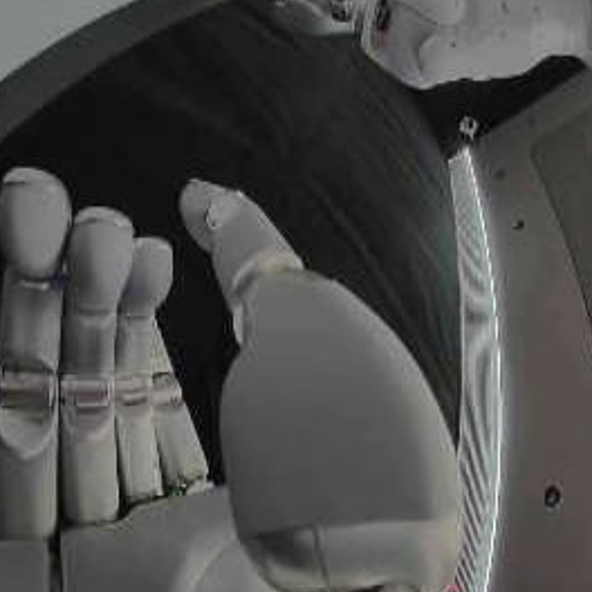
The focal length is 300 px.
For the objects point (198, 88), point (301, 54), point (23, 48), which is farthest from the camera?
point (301, 54)

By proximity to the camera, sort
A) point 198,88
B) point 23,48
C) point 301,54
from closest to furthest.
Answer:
point 23,48 → point 198,88 → point 301,54

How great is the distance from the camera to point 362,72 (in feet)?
6.107

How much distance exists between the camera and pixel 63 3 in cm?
12.5

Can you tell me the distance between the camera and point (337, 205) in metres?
1.217

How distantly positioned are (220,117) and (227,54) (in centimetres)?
28.9

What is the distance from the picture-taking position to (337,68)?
5.249 ft

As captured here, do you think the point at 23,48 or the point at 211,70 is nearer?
the point at 23,48

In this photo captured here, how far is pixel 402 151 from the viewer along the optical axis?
1.941m

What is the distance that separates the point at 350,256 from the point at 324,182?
25.3 cm

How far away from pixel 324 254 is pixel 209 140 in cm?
49.6

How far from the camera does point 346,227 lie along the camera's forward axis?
1.223m

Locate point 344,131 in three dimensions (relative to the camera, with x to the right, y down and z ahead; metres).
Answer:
(0.257, -0.638, 1.428)

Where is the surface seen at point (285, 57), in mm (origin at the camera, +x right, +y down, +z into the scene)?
(-2, -877, 1257)

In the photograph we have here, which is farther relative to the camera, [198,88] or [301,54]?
[301,54]

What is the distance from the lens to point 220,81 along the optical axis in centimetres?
91.9

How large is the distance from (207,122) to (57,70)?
71.9 cm

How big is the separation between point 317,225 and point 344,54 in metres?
1.239

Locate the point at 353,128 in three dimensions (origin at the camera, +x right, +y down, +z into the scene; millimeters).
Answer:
(319, -681, 1503)

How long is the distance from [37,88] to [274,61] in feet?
4.039

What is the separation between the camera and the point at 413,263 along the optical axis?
1627 mm

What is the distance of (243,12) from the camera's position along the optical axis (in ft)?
3.731
